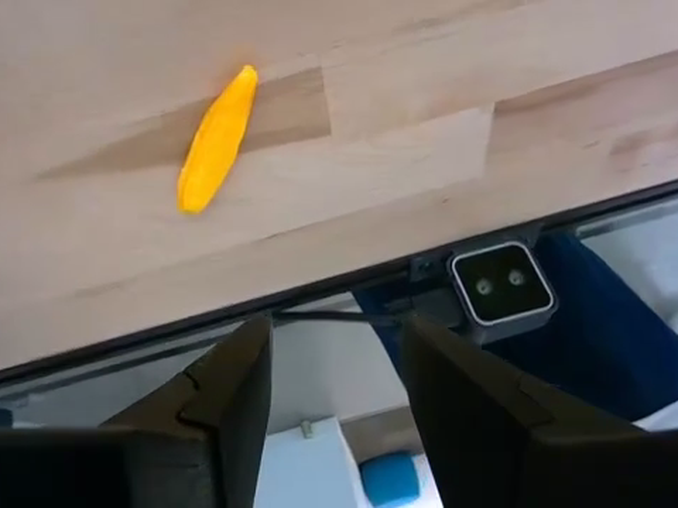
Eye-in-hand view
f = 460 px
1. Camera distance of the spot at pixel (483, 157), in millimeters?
228 millimeters
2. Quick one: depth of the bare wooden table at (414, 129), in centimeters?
20.3 centimeters
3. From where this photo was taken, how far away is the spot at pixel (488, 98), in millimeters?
199 millimeters
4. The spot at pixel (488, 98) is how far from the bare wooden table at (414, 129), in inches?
1.3 inches
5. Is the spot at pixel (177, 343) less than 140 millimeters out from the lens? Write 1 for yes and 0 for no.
0
